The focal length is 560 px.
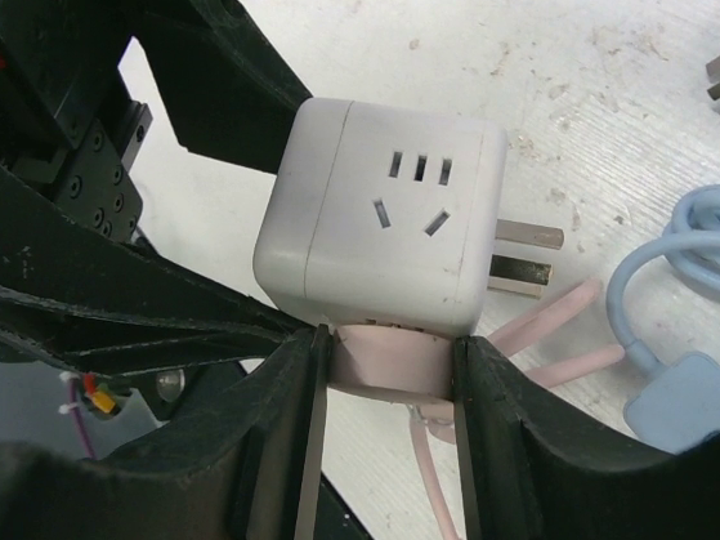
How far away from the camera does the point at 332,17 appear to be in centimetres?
38.2

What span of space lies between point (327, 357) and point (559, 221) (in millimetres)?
183

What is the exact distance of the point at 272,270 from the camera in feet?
0.452

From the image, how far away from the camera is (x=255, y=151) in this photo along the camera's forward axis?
196 millimetres

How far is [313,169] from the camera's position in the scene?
14.3cm

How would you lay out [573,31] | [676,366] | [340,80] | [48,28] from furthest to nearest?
[340,80] → [573,31] → [676,366] → [48,28]

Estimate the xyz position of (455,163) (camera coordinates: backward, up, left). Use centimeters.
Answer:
(-13.7, 2.6, -2.4)

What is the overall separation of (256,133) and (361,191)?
64 millimetres

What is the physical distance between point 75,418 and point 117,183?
1.293 ft

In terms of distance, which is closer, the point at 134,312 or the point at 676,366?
the point at 134,312

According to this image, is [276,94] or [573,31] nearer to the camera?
[276,94]

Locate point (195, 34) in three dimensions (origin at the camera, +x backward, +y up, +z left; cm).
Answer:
(-15.2, 6.3, 4.4)

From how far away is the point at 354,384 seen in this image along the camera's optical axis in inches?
5.44

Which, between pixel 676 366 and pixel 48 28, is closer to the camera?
pixel 48 28

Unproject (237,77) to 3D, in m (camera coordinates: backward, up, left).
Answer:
(-0.164, 0.055, 0.035)

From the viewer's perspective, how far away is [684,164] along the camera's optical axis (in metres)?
0.248

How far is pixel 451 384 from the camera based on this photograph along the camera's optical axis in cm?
14.0

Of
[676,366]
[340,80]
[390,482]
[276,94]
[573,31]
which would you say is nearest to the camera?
[276,94]

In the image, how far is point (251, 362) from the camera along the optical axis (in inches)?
15.47

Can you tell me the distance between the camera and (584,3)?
0.283 m

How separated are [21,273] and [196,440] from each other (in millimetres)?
54

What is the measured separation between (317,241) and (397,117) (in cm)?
3.9

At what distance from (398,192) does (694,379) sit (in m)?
0.160
